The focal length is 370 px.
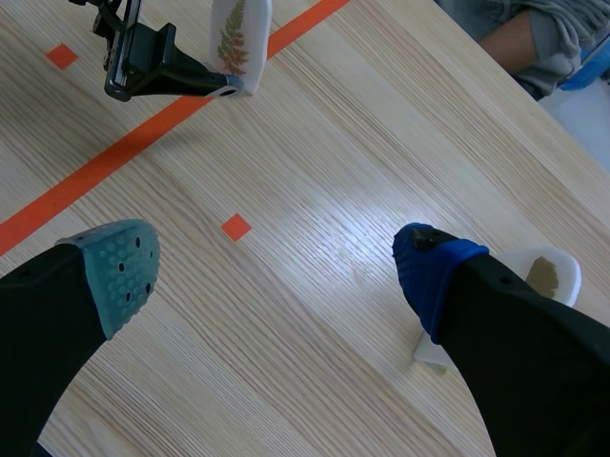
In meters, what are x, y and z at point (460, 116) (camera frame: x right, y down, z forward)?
(0.179, -0.131, 0.441)

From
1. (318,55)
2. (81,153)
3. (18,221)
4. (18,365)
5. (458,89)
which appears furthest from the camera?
(458,89)

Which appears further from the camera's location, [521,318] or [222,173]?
[222,173]

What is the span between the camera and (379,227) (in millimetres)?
375

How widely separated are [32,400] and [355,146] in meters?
0.353

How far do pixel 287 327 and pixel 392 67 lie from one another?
31.5 cm

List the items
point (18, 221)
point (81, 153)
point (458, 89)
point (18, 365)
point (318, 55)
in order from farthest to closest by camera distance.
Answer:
1. point (458, 89)
2. point (318, 55)
3. point (81, 153)
4. point (18, 221)
5. point (18, 365)

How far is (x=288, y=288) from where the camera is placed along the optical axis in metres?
0.334

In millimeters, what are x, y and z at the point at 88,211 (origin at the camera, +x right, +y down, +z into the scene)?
(-183, -12, 304)

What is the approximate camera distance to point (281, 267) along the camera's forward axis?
13.27 inches

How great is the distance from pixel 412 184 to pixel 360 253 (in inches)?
3.95

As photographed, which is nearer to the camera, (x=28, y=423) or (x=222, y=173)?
(x=28, y=423)

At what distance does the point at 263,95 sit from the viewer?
14.81 inches

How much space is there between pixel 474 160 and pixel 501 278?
384 mm

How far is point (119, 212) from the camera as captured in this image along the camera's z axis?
311 mm

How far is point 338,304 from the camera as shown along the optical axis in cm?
34.3

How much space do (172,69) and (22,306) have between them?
0.720 feet

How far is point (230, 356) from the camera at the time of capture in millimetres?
306

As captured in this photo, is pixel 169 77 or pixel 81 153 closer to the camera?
pixel 169 77

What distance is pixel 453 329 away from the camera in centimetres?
9.8

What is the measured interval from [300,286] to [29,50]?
0.318 metres

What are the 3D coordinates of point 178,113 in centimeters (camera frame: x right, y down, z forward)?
(-12.3, -10.5, 34.7)

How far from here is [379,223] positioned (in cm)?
37.6
